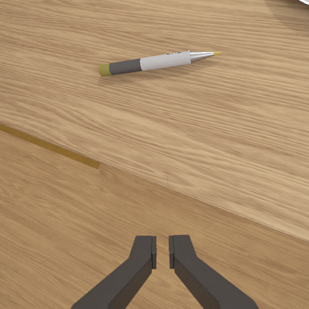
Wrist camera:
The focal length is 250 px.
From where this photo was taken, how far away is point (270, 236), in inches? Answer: Roughly 38.3 in.
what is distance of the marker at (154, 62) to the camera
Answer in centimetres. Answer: The marker at (154, 62) sits about 29.3 cm away.
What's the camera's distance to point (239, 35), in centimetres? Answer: Maybe 28.5 cm.
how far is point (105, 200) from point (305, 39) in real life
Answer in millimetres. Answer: 1083 mm or so.
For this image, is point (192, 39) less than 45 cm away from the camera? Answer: yes
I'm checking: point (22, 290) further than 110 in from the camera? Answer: no
